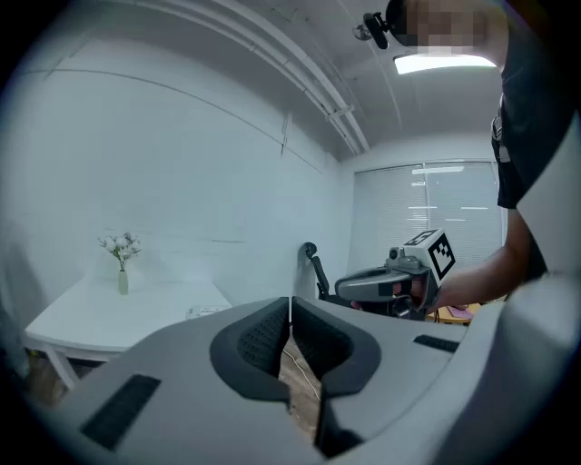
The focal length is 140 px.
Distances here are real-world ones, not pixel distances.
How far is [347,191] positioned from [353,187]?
0.459ft

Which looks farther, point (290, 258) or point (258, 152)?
point (290, 258)

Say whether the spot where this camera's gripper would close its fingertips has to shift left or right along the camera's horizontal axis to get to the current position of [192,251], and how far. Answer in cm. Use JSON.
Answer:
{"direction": "left", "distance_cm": 78.4}

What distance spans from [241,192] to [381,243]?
220.6 cm

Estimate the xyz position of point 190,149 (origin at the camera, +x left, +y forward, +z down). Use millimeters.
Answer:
(819, 846, -667)

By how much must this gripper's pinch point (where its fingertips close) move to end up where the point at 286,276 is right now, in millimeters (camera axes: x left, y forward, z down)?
(86, 1593, 512)

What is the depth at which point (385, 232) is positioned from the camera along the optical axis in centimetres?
202.3

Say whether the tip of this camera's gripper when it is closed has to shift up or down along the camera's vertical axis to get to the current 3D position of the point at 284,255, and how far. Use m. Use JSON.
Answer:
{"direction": "down", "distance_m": 0.232}

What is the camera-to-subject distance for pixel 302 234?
6.188 feet

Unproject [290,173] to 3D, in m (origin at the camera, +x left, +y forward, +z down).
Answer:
(0.020, 1.685, -0.757)

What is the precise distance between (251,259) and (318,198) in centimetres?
140.0

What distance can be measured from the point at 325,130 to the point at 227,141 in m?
2.142

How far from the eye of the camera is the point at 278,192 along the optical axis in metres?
1.543

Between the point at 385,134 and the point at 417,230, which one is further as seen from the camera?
the point at 385,134

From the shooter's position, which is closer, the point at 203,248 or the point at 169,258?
the point at 169,258

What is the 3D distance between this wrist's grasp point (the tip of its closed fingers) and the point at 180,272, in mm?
1158

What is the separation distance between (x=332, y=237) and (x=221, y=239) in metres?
1.966

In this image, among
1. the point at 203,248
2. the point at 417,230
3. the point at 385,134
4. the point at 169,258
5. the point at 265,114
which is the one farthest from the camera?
the point at 385,134

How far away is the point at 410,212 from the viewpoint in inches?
69.99

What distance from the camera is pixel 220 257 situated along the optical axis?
43.01 inches

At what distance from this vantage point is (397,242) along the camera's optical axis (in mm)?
1887

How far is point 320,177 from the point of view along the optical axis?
2.176 meters

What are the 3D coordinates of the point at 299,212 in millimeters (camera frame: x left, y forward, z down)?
(-89, 1816, -262)

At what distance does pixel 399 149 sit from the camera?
1869 mm

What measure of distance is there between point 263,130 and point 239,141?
1.263 ft

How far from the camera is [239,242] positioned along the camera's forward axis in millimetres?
1224

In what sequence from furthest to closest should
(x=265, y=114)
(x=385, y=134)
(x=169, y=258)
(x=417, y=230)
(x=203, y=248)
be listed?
(x=385, y=134)
(x=417, y=230)
(x=265, y=114)
(x=203, y=248)
(x=169, y=258)
